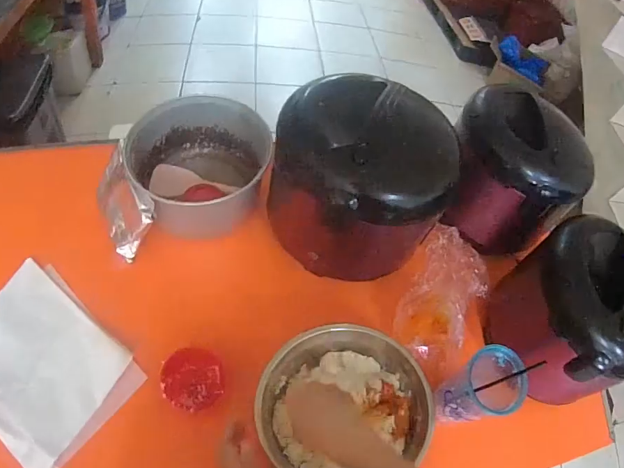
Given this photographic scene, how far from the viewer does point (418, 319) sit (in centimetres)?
66.3

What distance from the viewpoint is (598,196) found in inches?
71.53

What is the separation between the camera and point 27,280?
1.876ft

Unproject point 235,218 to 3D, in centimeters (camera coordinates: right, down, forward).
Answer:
(-12.8, -2.6, 71.1)

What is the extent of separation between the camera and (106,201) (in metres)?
0.652

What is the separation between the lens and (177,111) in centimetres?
70.2

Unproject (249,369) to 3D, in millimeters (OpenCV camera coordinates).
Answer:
(-109, 236, 717)

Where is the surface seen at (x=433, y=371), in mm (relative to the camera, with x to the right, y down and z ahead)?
(191, 212, 622)

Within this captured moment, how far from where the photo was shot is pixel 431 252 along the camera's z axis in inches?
27.94

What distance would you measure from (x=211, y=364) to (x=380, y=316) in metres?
0.282

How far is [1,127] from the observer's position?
127.3cm

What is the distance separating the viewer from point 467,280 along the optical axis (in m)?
0.688

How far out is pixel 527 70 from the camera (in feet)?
8.859
